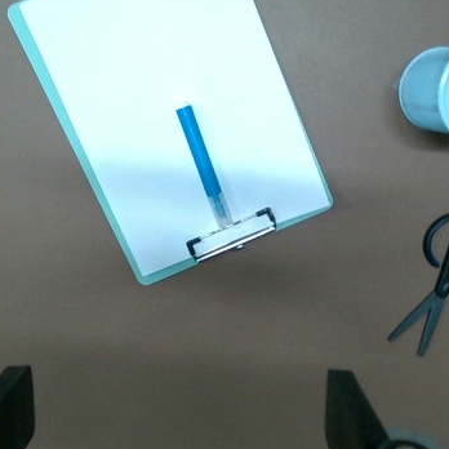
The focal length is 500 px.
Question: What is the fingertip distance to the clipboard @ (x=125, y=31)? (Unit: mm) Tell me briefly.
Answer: 397 mm from the fingertips.

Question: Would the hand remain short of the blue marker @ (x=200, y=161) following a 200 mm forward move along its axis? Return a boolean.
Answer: True

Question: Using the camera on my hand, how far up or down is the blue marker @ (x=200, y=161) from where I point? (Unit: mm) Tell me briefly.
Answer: Should be 59 mm up.

